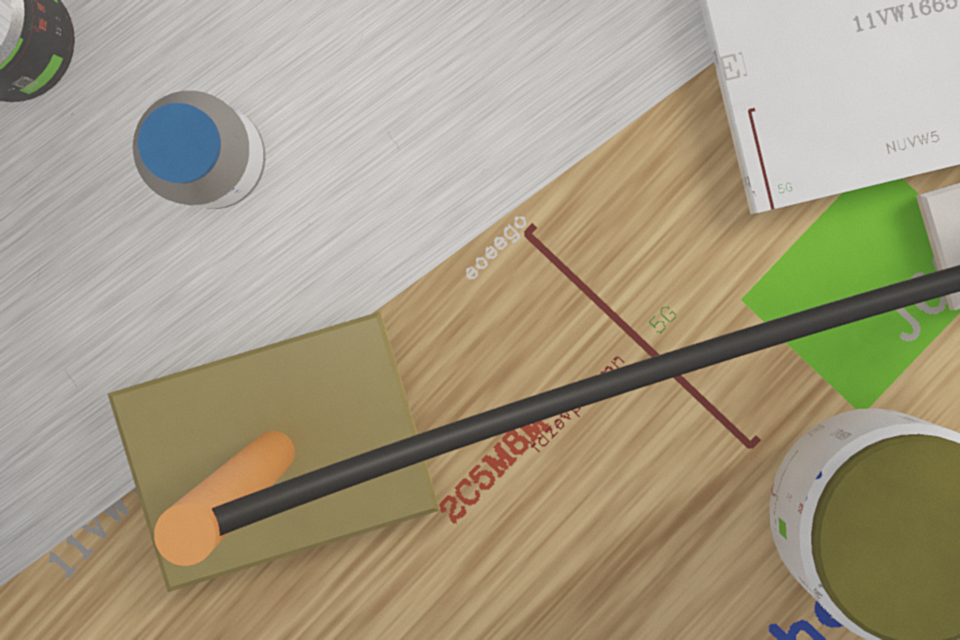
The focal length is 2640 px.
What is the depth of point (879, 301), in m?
0.894
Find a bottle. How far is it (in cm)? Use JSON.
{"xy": [198, 150], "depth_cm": 99.2}
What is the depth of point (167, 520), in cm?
77.8
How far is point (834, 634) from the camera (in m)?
1.132
